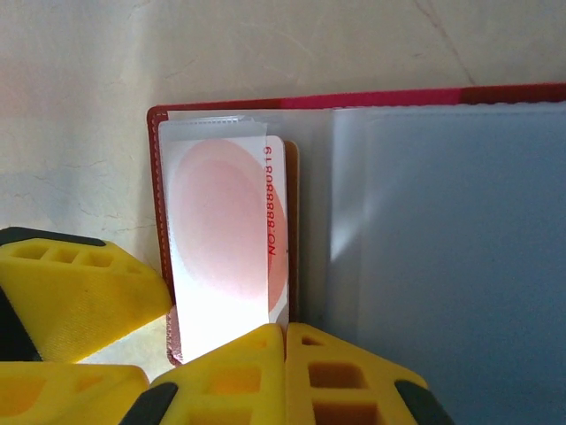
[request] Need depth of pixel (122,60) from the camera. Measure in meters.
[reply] About 0.140m.
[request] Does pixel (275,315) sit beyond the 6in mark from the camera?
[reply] No.
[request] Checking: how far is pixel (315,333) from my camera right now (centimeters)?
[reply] About 8.3cm.
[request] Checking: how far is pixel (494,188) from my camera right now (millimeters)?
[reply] About 61mm.
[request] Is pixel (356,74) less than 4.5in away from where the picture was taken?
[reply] Yes.
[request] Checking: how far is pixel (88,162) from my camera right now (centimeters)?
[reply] About 16.9cm.
